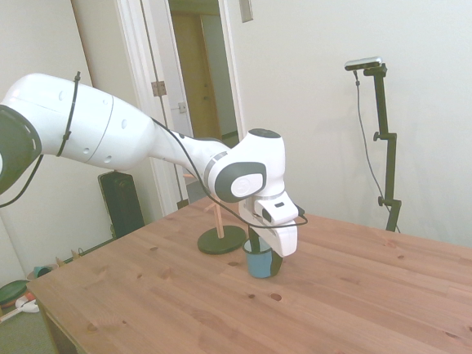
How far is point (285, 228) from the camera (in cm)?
66.3
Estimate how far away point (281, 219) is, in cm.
65.2
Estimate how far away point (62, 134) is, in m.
0.417
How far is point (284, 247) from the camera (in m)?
0.665
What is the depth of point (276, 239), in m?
0.685
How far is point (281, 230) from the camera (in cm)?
65.8
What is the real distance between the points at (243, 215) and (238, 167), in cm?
24.0
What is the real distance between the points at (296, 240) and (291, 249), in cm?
2.1
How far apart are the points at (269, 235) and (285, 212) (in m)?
0.079
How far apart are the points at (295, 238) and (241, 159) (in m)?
0.207
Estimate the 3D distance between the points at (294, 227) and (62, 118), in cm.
45.7
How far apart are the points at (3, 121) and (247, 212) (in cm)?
52.9
